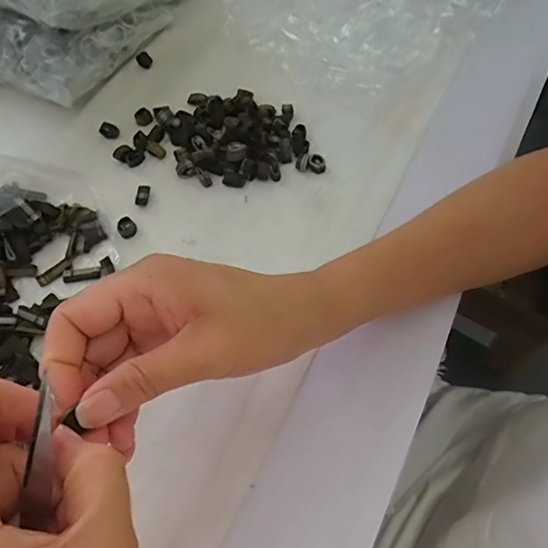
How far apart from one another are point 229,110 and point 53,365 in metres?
0.298

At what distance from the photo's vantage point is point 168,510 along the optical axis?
0.937 feet

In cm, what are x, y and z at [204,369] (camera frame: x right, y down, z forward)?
(-3.4, 4.6, 22.7)

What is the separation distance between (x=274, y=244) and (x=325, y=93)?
6.72 inches

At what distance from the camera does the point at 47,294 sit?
36.4 centimetres

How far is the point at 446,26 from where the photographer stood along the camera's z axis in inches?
18.90

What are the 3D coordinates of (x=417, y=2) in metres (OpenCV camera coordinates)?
(0.156, -0.295, 0.511)

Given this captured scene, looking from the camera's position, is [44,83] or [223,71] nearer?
[44,83]

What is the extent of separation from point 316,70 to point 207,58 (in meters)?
0.123

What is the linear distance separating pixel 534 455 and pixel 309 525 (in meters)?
0.163

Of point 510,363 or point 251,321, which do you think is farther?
point 510,363

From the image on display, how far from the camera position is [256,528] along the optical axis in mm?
277

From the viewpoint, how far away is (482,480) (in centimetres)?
36.4

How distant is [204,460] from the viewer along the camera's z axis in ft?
0.972

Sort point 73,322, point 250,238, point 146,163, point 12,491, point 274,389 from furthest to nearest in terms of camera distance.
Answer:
point 146,163
point 250,238
point 274,389
point 73,322
point 12,491

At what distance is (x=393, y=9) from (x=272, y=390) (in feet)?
1.461

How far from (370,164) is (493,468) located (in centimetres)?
27.3

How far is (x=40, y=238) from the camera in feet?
1.265

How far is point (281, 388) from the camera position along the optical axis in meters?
0.296

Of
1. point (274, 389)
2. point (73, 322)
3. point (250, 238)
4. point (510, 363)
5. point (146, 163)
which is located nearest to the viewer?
point (73, 322)

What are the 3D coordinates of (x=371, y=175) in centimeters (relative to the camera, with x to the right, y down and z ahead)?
(8.8, -8.9, 42.4)

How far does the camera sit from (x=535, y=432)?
0.341 metres
